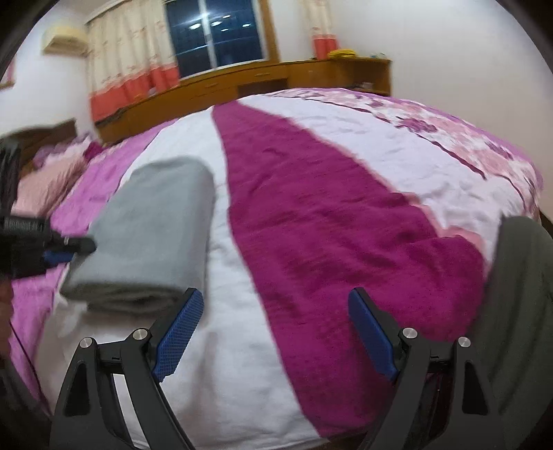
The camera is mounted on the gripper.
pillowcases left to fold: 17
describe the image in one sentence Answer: A gripper with blue-padded fingers is held over magenta and white fabric, with a soft-looking grey object by its left finger.
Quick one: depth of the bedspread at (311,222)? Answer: I'd say 192 mm.
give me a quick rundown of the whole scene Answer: Magenta, white and floral fabric covers most of the view, with a rounded grey object on the left and black gripper parts with blue pads at the bottom. Behind it there's a long piece of wooden furniture with something yellow on top. A window with pale and reddish curtains is at the back.
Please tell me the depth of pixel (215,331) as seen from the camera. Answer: Roughly 124 mm from the viewpoint.
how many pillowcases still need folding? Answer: 17 pillowcases
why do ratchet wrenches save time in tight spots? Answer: They let you keep turning a fastener by swinging the handle back and forth without lifting the tool off.
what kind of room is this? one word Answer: Bedroom
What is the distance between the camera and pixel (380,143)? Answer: Estimated at 309 mm.
